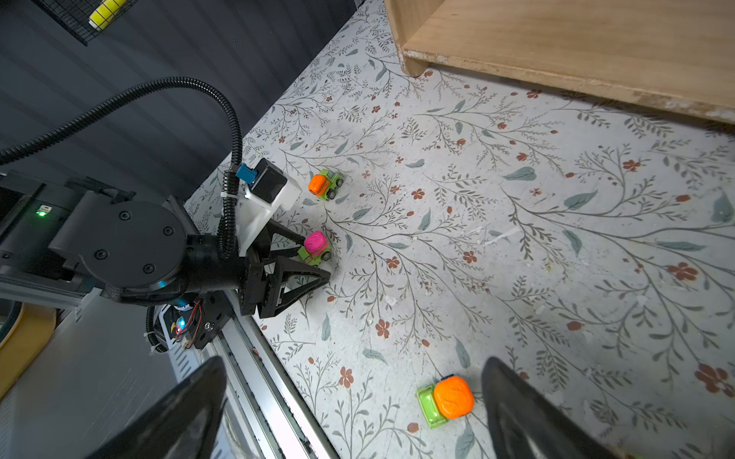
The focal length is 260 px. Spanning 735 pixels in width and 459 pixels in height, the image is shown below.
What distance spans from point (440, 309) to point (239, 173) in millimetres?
242

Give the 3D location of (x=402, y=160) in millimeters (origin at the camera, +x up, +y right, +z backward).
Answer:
(88, 72, -389)

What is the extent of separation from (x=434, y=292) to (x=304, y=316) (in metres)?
0.168

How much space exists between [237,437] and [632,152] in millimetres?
526

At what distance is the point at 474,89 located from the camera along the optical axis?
392 millimetres

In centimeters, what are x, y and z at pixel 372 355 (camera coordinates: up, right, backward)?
(-13.7, 2.0, -28.4)

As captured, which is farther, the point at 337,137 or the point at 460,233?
the point at 337,137

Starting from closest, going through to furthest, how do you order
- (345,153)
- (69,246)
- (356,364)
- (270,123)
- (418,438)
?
(69,246)
(418,438)
(356,364)
(345,153)
(270,123)

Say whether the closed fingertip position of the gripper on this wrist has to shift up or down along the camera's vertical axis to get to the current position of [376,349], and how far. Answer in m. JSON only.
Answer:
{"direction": "down", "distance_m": 0.081}

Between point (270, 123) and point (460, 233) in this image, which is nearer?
point (460, 233)

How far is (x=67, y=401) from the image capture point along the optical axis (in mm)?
450

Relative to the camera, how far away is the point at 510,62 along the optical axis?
0.300 m

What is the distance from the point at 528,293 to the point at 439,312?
8.7 cm

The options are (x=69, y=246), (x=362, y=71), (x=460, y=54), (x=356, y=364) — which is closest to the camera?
(x=69, y=246)

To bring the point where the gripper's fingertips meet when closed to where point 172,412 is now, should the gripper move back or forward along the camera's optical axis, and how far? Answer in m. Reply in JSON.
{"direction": "back", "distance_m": 0.031}

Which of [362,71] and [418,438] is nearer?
[418,438]

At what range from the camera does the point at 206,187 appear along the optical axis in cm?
57.9

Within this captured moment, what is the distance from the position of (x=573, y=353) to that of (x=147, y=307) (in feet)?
1.987

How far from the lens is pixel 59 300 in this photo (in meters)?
0.559

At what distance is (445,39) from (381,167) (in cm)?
18.8

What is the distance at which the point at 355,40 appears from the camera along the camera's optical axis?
599mm

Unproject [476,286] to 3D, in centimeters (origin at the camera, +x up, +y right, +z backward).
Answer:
(-6.3, 13.0, -27.3)

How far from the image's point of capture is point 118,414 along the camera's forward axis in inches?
15.39

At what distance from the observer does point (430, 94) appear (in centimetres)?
42.6

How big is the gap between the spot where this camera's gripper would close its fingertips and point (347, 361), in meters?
0.220

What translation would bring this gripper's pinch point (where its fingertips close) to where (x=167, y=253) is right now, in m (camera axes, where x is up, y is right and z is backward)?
(0.029, -0.134, -0.093)

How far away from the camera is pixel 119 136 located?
0.528 metres
